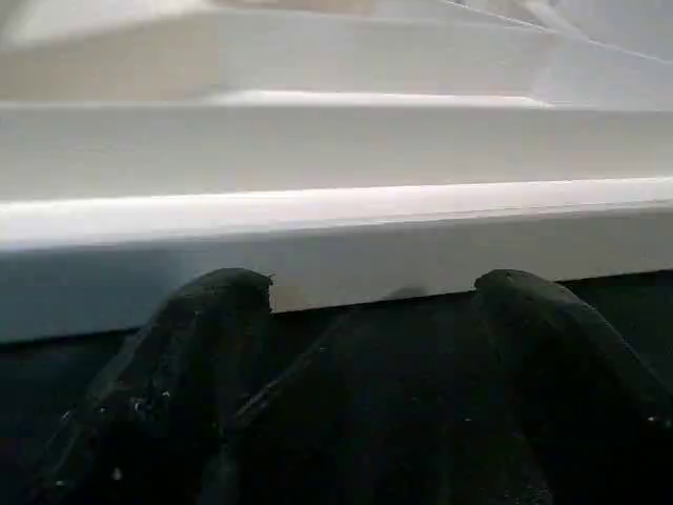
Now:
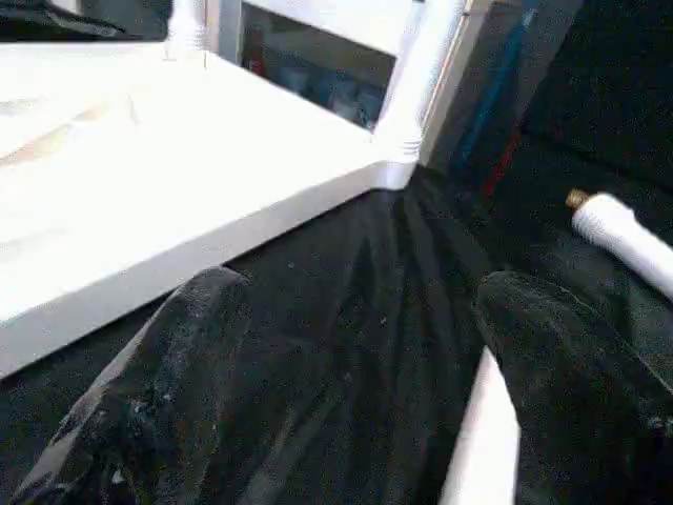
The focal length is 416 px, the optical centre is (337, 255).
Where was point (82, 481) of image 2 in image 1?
on the gripper
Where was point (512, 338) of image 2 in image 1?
on the gripper
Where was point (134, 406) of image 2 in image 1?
on the gripper
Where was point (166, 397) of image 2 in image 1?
on the gripper
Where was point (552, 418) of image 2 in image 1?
on the gripper
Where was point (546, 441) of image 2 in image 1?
on the gripper
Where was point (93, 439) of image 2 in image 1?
on the gripper
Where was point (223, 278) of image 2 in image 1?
on the gripper
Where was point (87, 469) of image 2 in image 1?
on the gripper
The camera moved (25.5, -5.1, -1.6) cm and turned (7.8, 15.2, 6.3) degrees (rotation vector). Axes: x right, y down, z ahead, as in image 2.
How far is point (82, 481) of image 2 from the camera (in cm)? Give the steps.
Match in image 1: it moves with the camera, so can't triangulate
Estimated depth ≈ 4.8 cm
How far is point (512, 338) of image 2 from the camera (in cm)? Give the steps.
Match in image 1: it moves with the camera, so can't triangulate
Estimated depth ≈ 8.7 cm
